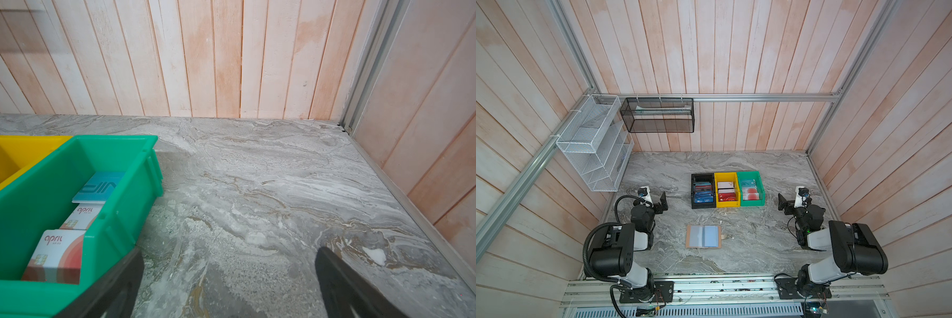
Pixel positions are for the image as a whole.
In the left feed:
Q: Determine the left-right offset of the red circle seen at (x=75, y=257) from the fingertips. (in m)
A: 0.155 meters left.
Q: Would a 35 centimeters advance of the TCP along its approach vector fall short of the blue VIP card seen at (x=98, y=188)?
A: No.
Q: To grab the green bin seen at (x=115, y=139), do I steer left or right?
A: Left.
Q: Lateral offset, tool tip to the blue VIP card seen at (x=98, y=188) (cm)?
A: 17.8 centimeters left.
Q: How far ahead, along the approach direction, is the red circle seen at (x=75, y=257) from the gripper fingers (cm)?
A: 5.9 centimeters.
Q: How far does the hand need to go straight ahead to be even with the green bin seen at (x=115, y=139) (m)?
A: 0.164 meters.
